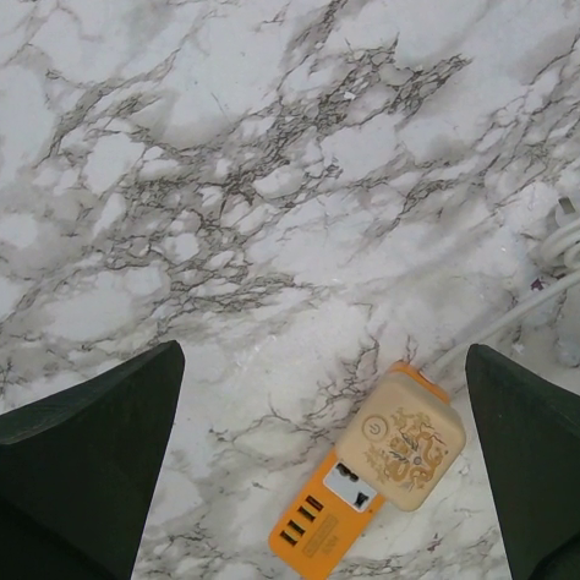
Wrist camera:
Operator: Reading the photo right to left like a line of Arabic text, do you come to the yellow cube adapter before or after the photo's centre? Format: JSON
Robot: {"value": "before"}
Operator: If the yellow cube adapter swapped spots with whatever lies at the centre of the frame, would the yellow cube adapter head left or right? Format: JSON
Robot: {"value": "left"}
